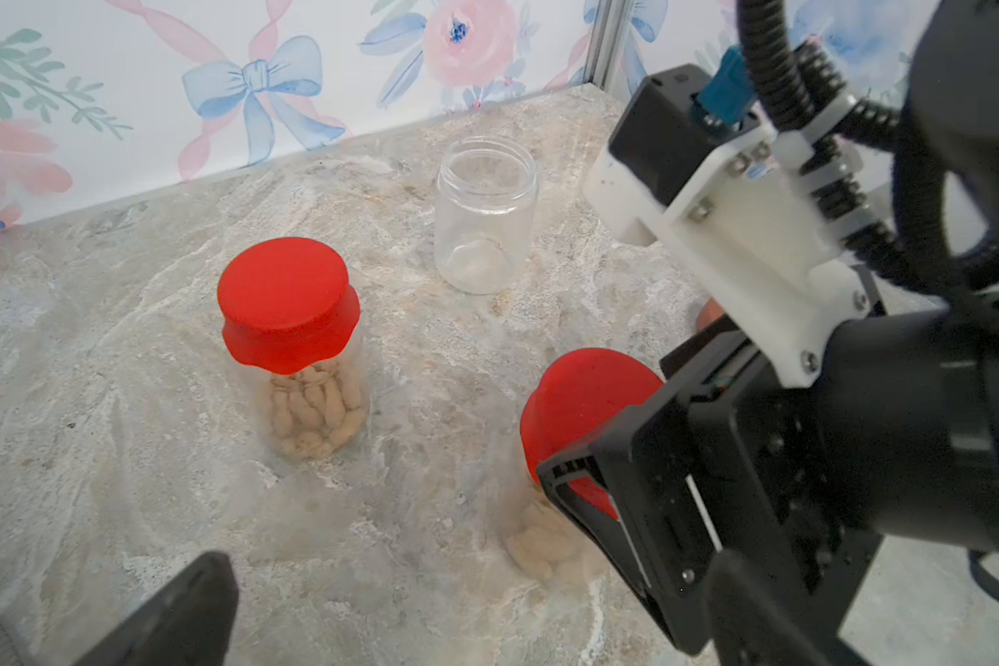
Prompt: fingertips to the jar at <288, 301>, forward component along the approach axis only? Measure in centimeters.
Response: 15.3 centimeters

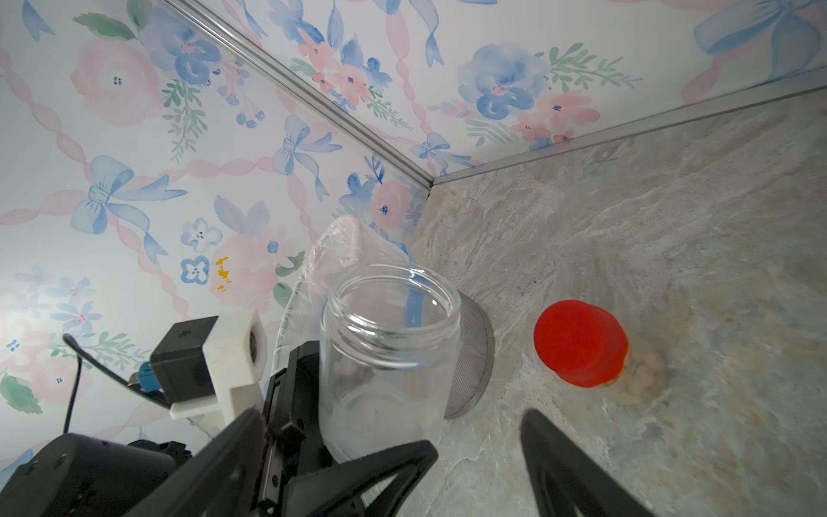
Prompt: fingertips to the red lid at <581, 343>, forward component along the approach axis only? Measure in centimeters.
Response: 13.5 centimeters

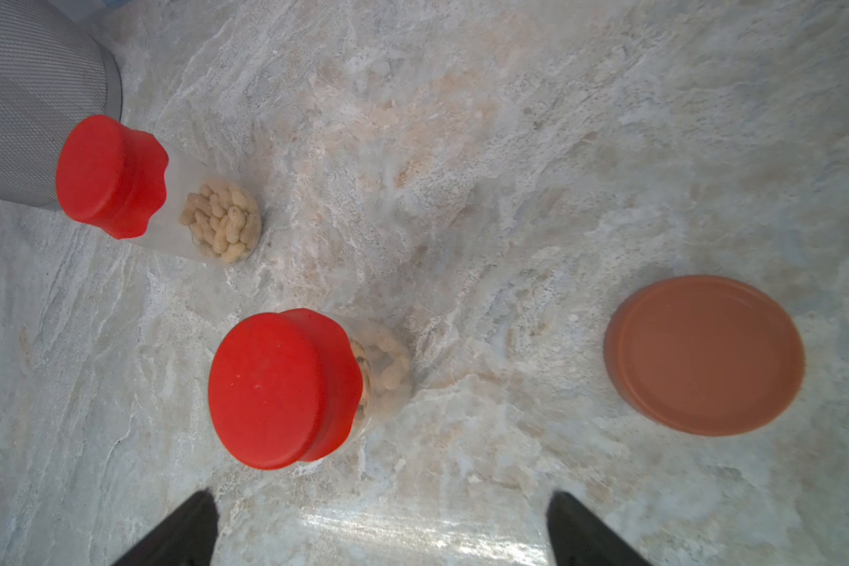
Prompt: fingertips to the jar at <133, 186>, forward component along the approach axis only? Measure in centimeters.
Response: 16.4 centimeters

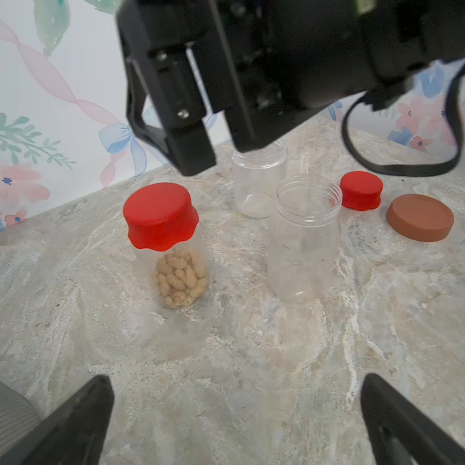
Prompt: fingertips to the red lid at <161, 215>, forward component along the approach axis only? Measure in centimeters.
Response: 15.4 centimeters

